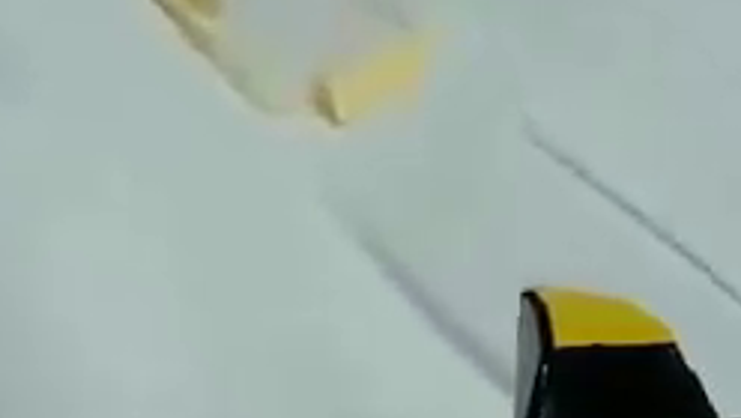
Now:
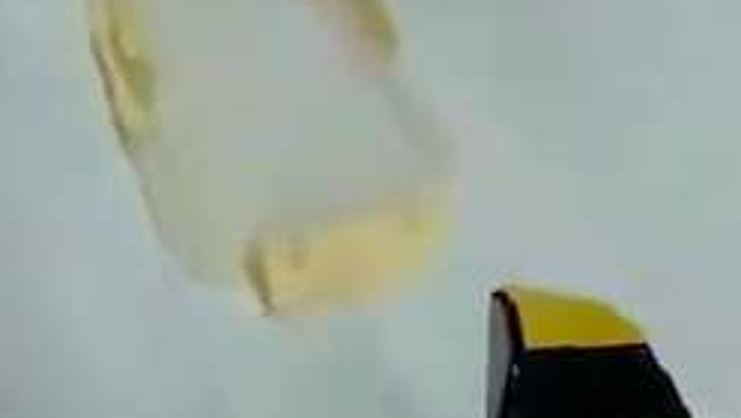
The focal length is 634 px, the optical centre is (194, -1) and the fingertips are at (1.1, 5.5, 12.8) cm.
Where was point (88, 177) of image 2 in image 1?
[179, 70]
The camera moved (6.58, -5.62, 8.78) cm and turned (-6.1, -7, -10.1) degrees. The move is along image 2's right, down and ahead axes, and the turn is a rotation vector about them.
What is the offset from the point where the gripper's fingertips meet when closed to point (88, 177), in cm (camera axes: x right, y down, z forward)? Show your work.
Same point in image 1: (179, 70)
Lens distortion: small
Corrected for the turn = (179, 70) rotated by (6.1, 7, 10.1) degrees = (250, 6)
Disparity in y = 6 - 177 = -171 px
Pixels from centre = 6 - (-1) = 7 px
Depth = (focal length * move down - pixels from centre * move ahead) / disparity = (634 * (-5.62) - 7 * 8.78) / (-171) = (-3563.08 - 61.46) / (-171) = -3624.54 / (-171) = 21.2 cm
Right of the camera: about -3.7 cm
Down from the camera: about 6.2 cm
Offset = (right, down, depth) - fingertips = (-3.7, 6.2, 21.2) - (1.1, 5.5, 12.8) = (-4.8, 0.7, 8.4) cm
If I closed now, would that point be between the fingertips? no
